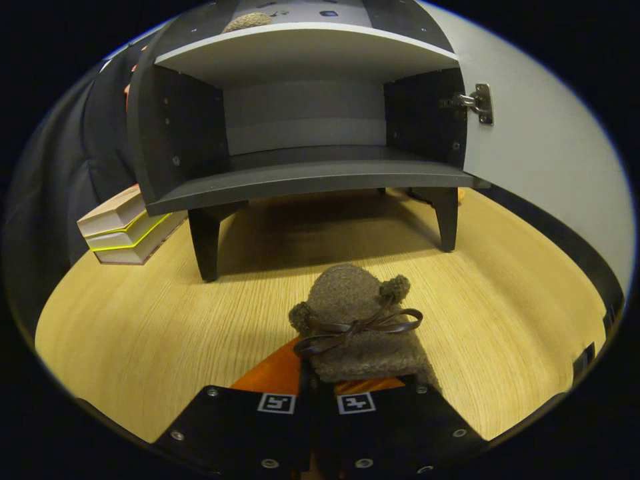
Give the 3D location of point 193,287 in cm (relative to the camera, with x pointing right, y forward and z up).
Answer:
(-15.2, 22.5, -6.4)

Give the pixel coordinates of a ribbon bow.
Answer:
(356,327)

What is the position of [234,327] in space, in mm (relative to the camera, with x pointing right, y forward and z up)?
(-80, 179, -93)

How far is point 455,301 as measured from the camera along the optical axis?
7.53 inches

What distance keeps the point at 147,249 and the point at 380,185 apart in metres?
0.356

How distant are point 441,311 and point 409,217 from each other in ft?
0.713

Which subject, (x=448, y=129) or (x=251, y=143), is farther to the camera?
(x=251, y=143)

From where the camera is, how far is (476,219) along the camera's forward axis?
13.94 inches

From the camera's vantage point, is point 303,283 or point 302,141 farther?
point 302,141

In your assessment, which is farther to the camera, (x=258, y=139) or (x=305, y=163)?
(x=258, y=139)

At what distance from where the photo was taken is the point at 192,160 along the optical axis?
0.719ft

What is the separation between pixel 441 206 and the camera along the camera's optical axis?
250mm

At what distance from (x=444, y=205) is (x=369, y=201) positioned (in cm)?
18.6

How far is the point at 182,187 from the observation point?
0.605 ft

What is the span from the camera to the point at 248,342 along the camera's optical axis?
164mm

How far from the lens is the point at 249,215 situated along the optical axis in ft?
1.266

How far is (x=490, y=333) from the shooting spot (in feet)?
0.478

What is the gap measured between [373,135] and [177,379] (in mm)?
522
